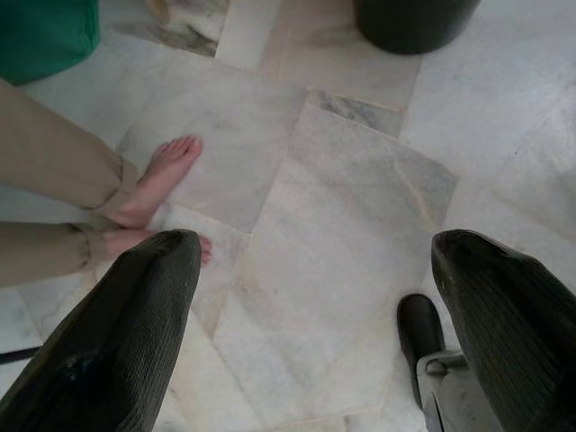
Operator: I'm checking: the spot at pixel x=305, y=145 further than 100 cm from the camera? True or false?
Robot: False
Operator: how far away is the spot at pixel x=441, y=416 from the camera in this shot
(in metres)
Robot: 0.381 m or so.
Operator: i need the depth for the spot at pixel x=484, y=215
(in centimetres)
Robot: That's 64.6 cm.
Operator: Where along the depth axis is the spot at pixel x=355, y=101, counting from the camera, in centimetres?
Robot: Roughly 71.7 cm from the viewpoint.
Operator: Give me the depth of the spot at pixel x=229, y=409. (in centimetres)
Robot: It's 67.6 cm away.
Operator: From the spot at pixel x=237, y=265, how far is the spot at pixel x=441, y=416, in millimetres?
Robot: Roughly 438 mm in a straight line.
